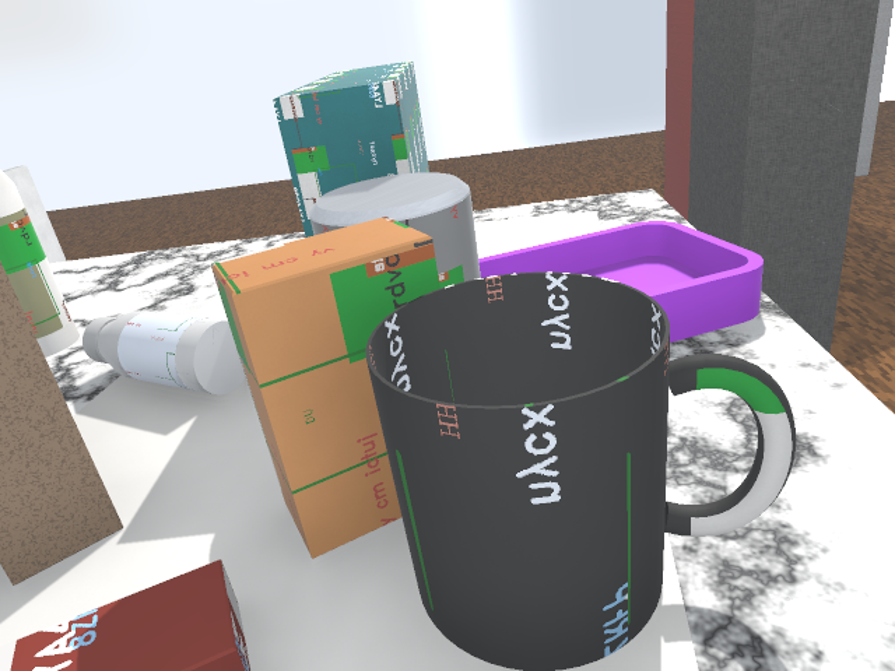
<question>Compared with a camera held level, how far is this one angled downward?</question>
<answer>about 26 degrees</answer>
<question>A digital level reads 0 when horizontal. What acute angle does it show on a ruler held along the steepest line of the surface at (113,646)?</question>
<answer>about 0 degrees</answer>
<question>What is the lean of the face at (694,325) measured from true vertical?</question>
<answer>about 0 degrees</answer>
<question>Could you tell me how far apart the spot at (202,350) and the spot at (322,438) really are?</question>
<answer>about 16 centimeters</answer>
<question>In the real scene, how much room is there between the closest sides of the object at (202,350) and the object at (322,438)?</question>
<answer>about 11 centimeters</answer>
